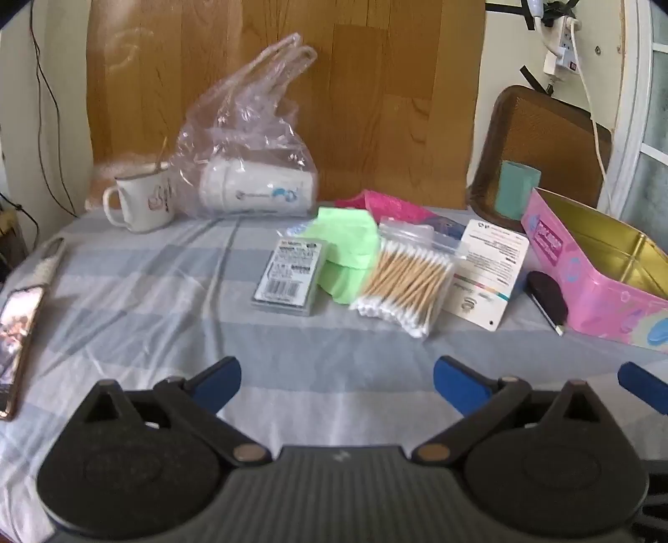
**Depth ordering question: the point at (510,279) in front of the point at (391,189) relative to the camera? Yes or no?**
Yes.

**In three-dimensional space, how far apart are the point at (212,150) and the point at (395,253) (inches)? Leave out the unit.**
11.3

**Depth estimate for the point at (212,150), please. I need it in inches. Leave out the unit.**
14.3

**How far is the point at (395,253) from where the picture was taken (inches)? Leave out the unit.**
10.2

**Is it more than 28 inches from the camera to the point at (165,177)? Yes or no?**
No.

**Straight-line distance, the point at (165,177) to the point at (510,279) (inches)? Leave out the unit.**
17.1

